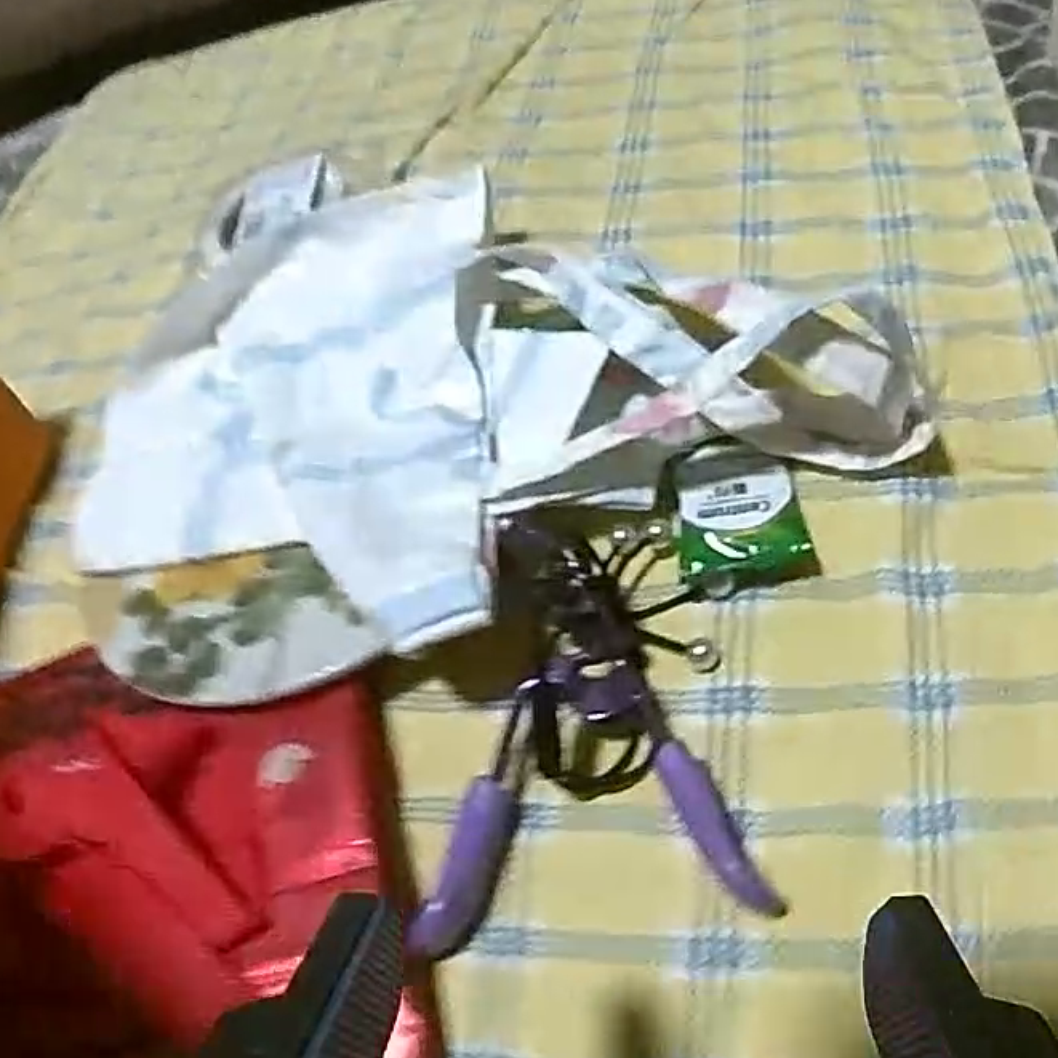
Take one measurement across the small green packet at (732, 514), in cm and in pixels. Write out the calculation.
Real size ≈ 3.3 cm
Edge pixels: (676, 529), (795, 499)
Size in pixels = √((795 − 676)² + (529 − 499)²) = 123 px
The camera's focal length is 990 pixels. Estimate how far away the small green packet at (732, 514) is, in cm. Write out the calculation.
Depth = focal length × real size ÷ size in pixels = 990 × 3.3 ÷ 123 = 26.6 cm
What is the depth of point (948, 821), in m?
0.217
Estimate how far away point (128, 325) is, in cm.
37.1
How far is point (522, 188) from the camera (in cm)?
35.7
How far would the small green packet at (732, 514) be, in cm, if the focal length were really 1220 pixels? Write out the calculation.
Depth = focal length × real size ÷ size in pixels = 1220 × 3.3 ÷ 123 = 32.7 cm
